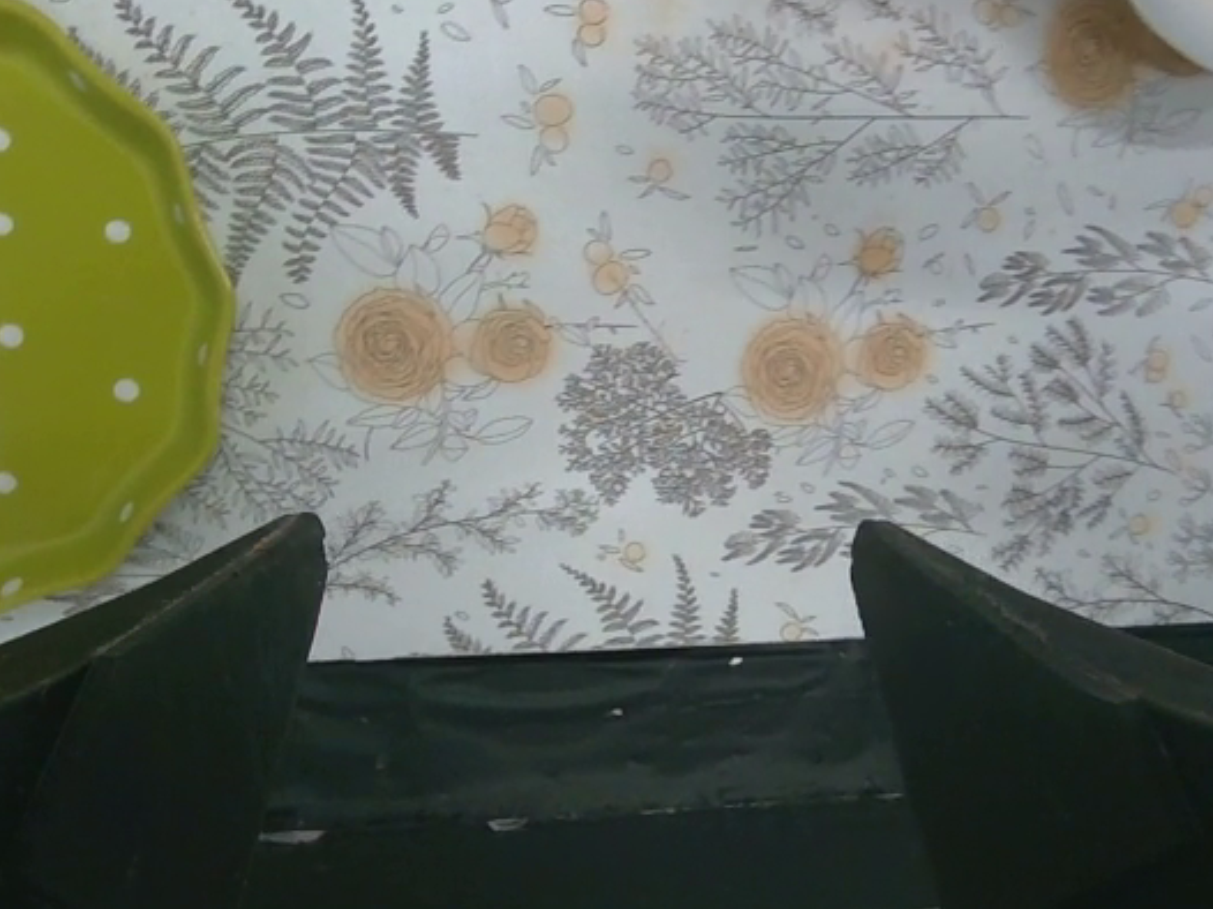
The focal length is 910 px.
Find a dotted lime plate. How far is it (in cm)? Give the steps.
Location: (51, 287)
Opposite edges: (53, 26), (53, 591)
Apparent size = 591 − 26 = 565 px
Actual size ≈ 17.1 cm
Depth = focal length × actual size ÷ apparent size = 910 × 17.1 ÷ 565 = 27.5 cm
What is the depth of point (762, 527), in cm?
35.0
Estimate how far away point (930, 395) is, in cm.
35.5
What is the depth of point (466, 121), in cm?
30.9
